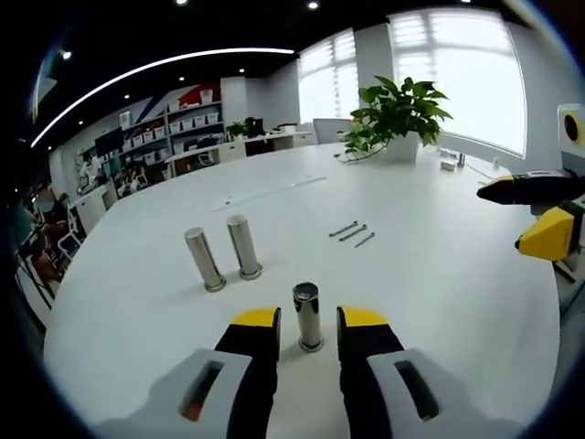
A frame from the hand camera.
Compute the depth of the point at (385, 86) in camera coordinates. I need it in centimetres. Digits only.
56.8

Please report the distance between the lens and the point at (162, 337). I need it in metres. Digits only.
0.118

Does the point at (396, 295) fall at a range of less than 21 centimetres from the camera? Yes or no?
Yes.

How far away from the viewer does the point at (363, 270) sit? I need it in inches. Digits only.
7.6

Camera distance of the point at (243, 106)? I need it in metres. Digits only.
4.418

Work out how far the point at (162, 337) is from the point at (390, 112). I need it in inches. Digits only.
31.8

